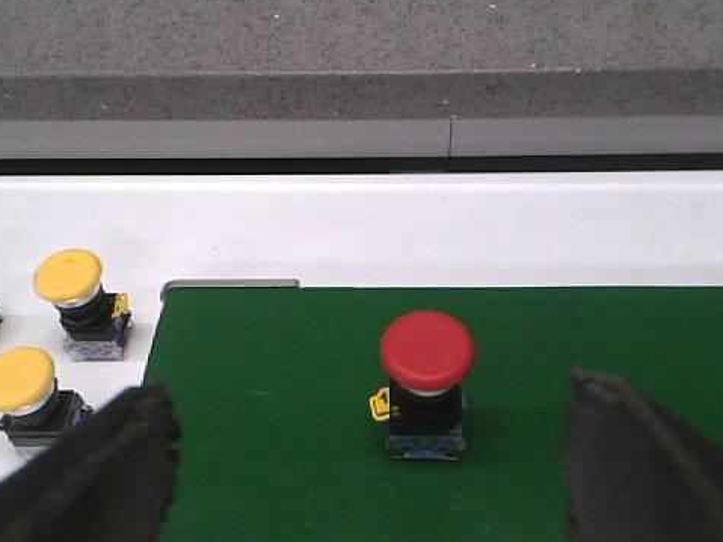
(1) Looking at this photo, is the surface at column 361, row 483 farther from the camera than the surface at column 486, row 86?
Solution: no
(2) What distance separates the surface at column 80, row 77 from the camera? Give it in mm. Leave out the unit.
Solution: 513
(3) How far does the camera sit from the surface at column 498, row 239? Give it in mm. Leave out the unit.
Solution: 527
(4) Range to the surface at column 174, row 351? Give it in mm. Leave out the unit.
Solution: 397
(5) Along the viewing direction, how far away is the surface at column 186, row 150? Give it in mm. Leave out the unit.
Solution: 575
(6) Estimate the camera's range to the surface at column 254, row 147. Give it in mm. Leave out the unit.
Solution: 569
